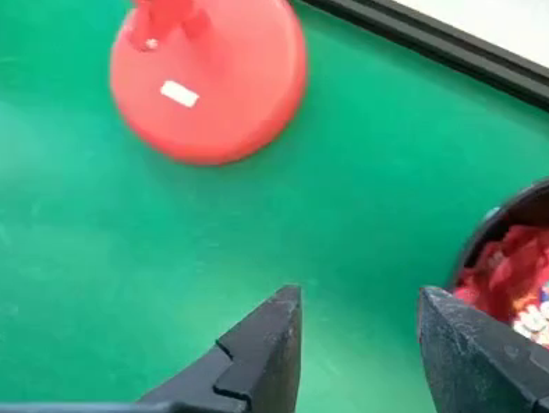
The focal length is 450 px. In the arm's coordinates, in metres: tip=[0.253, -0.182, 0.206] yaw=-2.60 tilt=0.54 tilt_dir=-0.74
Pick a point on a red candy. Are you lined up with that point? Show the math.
Red candy: at (532, 285)
Where the gripper would land: (397, 309)
Gap right in the picture ≈ 0.073 m
Gap up in the picture ≈ 0.012 m
Picture right, in the arm's axes = (cos(yaw), sin(yaw)) = (cos(-2.60), sin(-2.60)) = (-0.857, -0.516)
Picture up, in the arm's axes = (-sin(yaw), cos(yaw)) = (0.516, -0.857)
Move = gap right × picture right + gap up × picture up = 0.073 × (-0.857, -0.516) + 0.012 × (0.516, -0.857) = (-0.056, -0.048) m
Goal = tip + move = (0.253, -0.182) + (-0.056, -0.048) = (0.197, -0.230) m
Length of the move = √((-0.056)² + (-0.048)²) = 0.074 m
Lined up (within 0.02 m)? 0.074 ≥ 0.02, so no
